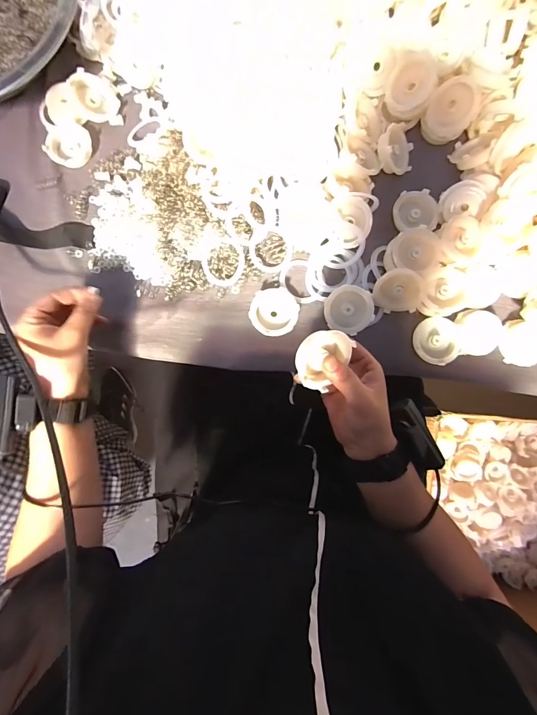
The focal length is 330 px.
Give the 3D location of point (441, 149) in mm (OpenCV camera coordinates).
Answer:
(221, -266, 415)

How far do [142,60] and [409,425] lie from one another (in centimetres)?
52.7

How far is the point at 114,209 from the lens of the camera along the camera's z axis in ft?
1.338

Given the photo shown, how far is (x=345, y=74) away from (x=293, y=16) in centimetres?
8.3

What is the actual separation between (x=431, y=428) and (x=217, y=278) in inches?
21.30

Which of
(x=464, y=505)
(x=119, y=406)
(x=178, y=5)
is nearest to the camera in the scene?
(x=178, y=5)

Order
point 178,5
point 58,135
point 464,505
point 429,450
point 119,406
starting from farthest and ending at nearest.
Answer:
point 119,406 > point 464,505 > point 58,135 > point 178,5 > point 429,450

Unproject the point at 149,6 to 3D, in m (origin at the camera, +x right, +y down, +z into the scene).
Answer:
(-0.135, -0.396, 0.367)

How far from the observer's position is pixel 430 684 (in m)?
0.248

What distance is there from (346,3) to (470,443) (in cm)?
83.5

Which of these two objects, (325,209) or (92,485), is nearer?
(92,485)

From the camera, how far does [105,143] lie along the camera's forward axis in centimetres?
42.3

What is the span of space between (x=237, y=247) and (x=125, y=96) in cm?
26.4

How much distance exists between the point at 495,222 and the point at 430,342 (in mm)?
145

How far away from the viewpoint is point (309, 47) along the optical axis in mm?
378

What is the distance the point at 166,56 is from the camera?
1.292 ft

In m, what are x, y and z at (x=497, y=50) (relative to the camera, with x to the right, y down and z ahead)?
(0.276, -0.371, 0.392)

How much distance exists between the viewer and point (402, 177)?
40.1cm

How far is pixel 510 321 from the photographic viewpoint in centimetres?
38.4

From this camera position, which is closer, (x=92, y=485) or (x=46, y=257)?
(x=92, y=485)

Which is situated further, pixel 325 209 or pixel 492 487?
pixel 492 487

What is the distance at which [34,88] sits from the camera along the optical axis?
16.57 inches

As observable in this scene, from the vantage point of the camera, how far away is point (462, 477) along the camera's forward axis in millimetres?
770
